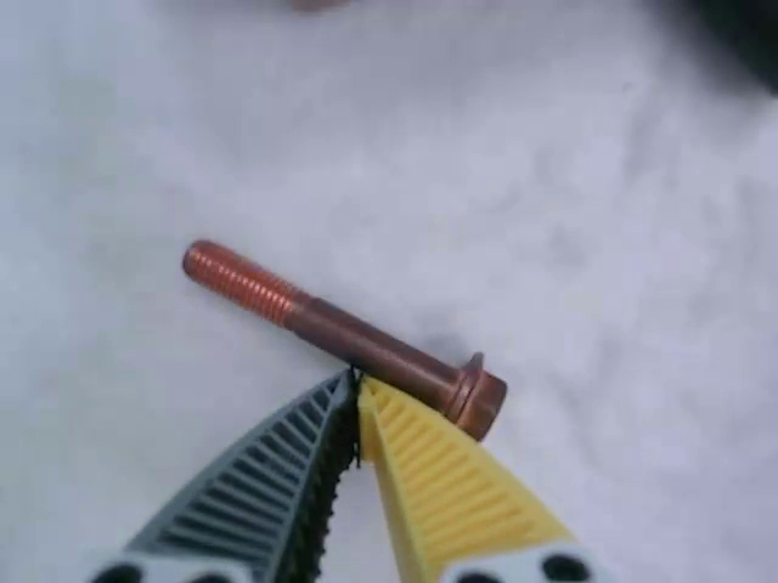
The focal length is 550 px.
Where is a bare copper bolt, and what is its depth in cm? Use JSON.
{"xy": [347, 341], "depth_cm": 13.1}
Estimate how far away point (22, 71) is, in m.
0.140
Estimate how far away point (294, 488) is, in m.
0.092
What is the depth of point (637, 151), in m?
0.136
